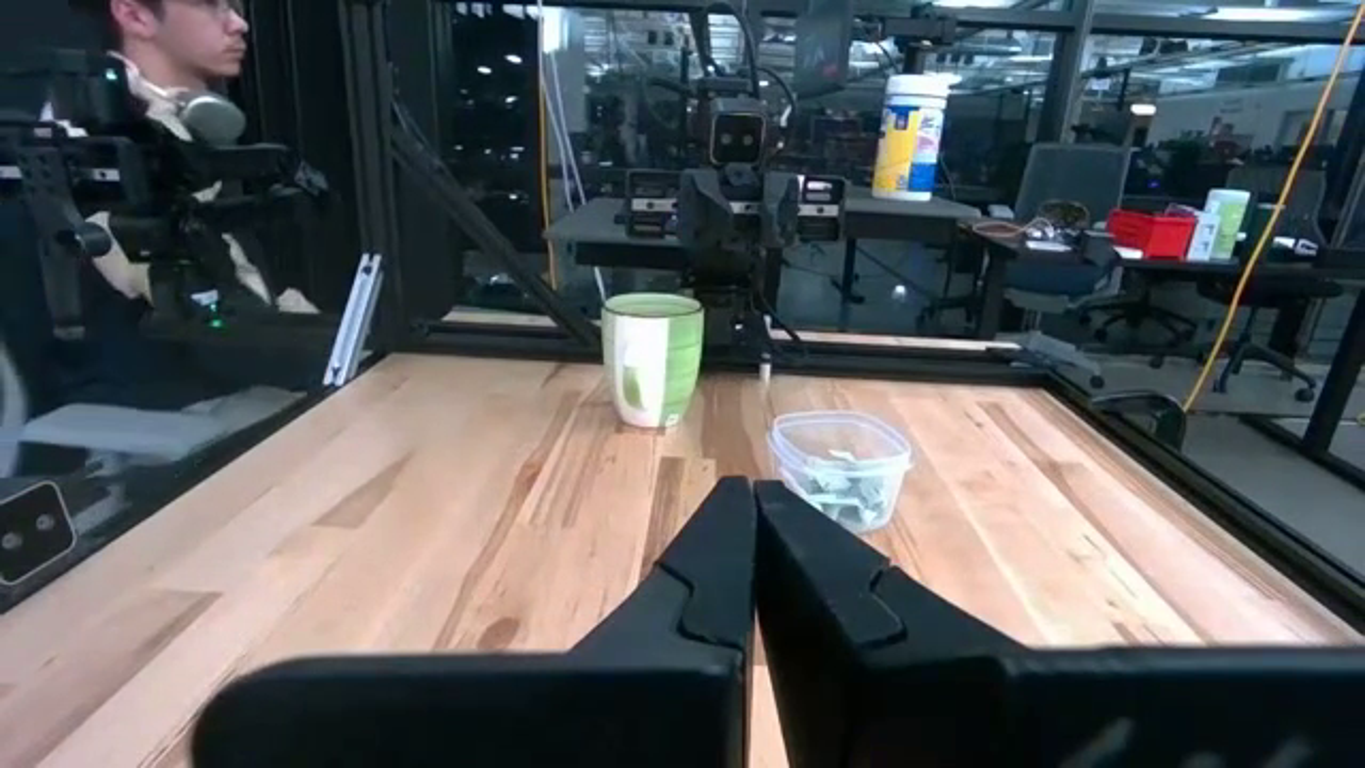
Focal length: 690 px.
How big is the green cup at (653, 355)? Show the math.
Real size ≈ 11.8 cm
Edges: (653, 295), (653, 427)
Size in the image = 427 - 295 = 132 px
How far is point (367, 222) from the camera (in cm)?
70.7
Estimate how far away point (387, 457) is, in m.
0.528
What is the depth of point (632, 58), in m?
3.218
